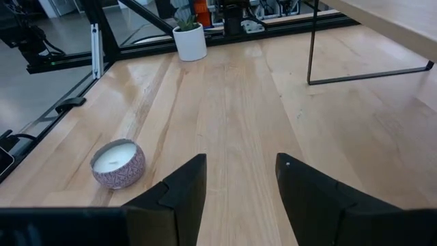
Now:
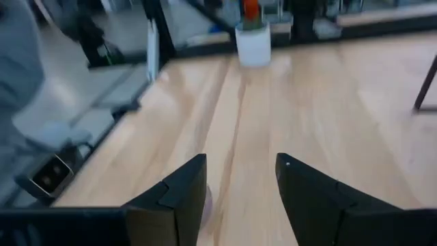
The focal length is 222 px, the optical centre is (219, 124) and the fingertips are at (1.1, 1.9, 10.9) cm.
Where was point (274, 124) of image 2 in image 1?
[203, 102]
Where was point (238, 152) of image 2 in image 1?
[172, 125]
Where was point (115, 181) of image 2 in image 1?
[59, 163]
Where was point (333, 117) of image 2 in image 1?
[250, 94]
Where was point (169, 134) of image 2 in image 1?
[113, 119]
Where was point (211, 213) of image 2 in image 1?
[145, 172]
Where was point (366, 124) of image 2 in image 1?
[273, 96]
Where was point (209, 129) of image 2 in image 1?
[149, 111]
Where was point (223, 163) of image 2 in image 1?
[159, 135]
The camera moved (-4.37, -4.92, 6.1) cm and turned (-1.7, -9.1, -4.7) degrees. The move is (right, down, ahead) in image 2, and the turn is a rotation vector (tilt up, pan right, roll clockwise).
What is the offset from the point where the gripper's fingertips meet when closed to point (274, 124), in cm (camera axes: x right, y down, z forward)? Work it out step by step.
In image 1: (203, 102)
Lens distortion: small
With the camera's turn undone = (203, 102) rotated by (1.7, 9.1, 4.7) degrees = (240, 95)
Parallax in x = 240 − 274 = -34 px
Pixels from centre = 240 − 219 = 21 px
Depth = (focal length × move right − pixels from centre × move ahead) ÷ parallax = (222 × (-4.37) − 21 × 6.1) ÷ (-34) = (-970.14 − 128.1) ÷ (-34) = -1098.24 ÷ (-34) = 32.3 cm
Right of the camera = (x − centre x) × depth ÷ focal length = (274 − 219) × 32.3 ÷ 222 = 8.0 cm
Down from the camera = (y − centre y) × depth ÷ focal length = (124 − 124) × 32.3 ÷ 222 = 0.0 cm
From the fingertips = (right, down, depth) − fingertips = (8.0, 0.0, 32.3) − (1.1, 1.9, 10.9) = (6.9, -1.9, 21.4) cm
Between the fingers? no
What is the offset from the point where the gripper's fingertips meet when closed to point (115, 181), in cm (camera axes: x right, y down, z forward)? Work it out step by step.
In image 1: (59, 163)
Lens distortion: small
With the camera's turn undone = (59, 163) rotated by (1.7, 9.1, 4.7) degrees = (106, 142)
Parallax in y = 142 − 181 = -39 px
Pixels from centre = 142 − 124 = 18 px
Depth = (focal length × move down − pixels from centre × move ahead) ÷ parallax = (222 × (-4.92) − 18 × 6.1) ÷ (-39) = (-1092.24 − 109.8) ÷ (-39) = -1202.04 ÷ (-39) = 30.8 cm
Right of the camera ≈ -14.6 cm
Down from the camera ≈ 8.0 cm
From the fingertips = (right, down, depth) − fingertips = (-14.6, 8.0, 30.8) − (1.1, 1.9, 10.9) = (-15.7, 6.1, 19.9) cm
Between the fingers? no
